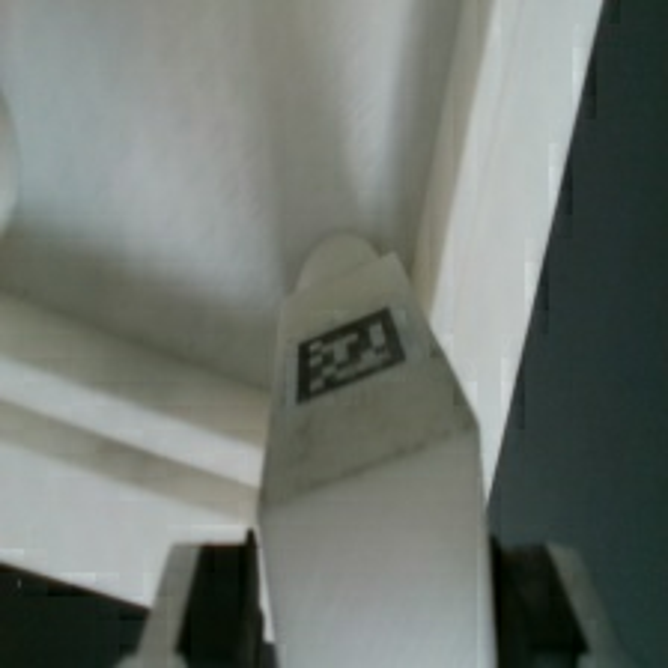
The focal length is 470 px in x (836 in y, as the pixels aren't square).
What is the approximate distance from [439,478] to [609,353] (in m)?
0.13

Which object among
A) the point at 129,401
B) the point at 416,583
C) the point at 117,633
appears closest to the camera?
the point at 416,583

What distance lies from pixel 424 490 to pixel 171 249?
0.10 metres

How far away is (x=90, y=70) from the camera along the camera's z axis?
0.13 meters

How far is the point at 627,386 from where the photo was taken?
16.7 centimetres

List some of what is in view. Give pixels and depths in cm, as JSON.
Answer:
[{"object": "leg", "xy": [365, 448], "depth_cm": 6.7}]

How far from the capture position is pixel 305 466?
6.9cm

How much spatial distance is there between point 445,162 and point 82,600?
14.3 cm

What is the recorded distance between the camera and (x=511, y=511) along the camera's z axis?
171 millimetres

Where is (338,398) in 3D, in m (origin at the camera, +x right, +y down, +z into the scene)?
(0.000, 0.007, 0.081)

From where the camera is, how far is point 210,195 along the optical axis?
0.455 feet

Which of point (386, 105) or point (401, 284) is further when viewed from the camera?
point (386, 105)

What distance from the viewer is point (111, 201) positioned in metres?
0.14

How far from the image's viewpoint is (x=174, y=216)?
0.14 m

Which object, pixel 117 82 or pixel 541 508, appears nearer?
pixel 117 82

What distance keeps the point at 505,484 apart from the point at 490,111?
0.275 ft

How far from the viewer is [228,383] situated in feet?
0.47

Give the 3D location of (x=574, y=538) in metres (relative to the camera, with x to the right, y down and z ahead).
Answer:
(0.087, 0.044, 0.175)
